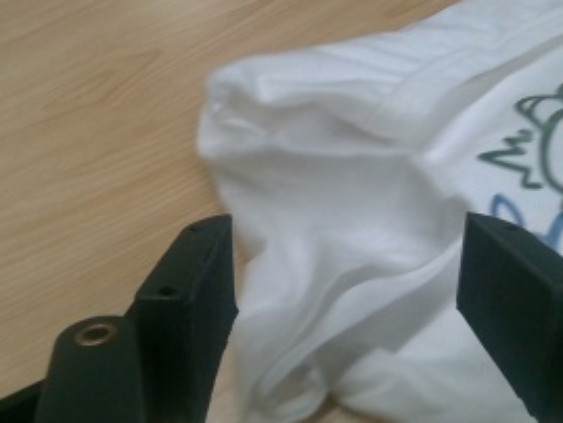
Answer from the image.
What distance is the surface at (384, 91) from the camera at in centimetres? Reply in plain English.
Answer:
The photo places the surface at (384, 91) at a depth of 19.7cm.
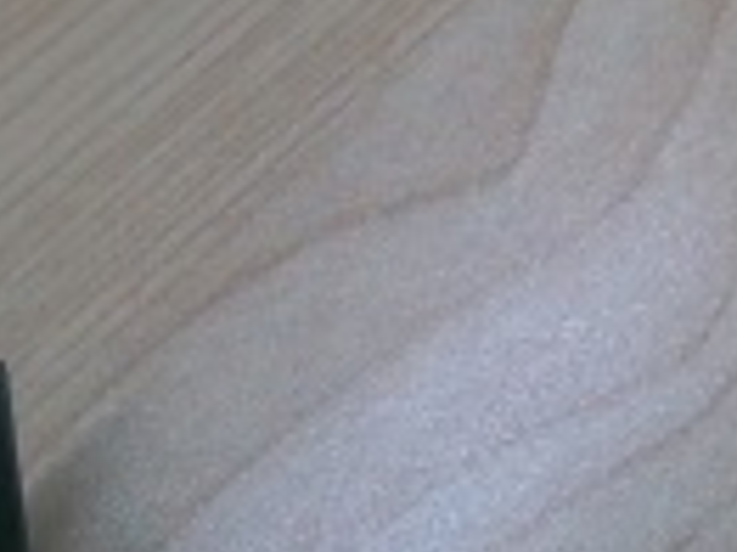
What distance is the surface at (227, 121) from the camera at in centimetres? Reply in plain English.
Answer:
The photo places the surface at (227, 121) at a depth of 12.1cm.
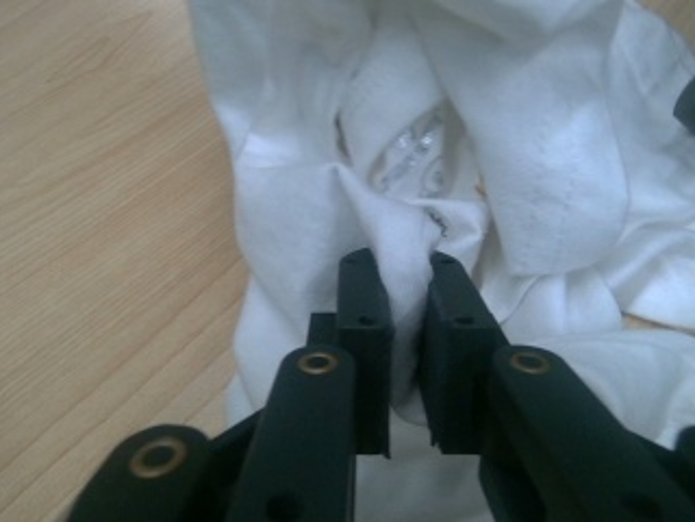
What distance is the surface at (659, 68) from the camera at in centimetres? Reply in plain English.
Answer:
The photo places the surface at (659, 68) at a depth of 16.9cm.
